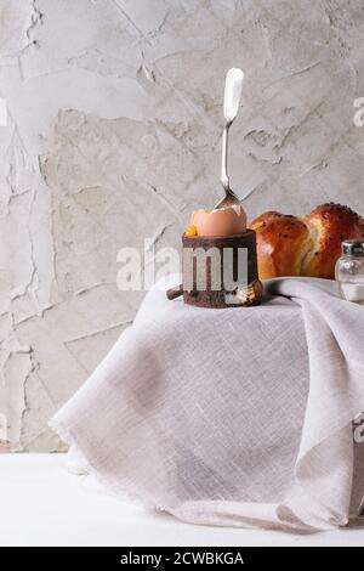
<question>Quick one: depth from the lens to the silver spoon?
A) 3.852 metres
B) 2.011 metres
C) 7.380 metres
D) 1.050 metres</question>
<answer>D</answer>
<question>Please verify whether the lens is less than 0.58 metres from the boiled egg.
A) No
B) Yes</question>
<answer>A</answer>
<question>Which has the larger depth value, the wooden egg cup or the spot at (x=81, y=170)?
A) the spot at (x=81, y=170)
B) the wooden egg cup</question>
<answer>A</answer>
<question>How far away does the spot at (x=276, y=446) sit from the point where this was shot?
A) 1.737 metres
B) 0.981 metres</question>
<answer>B</answer>
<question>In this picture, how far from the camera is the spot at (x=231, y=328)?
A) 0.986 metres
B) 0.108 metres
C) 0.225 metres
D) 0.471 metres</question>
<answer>A</answer>
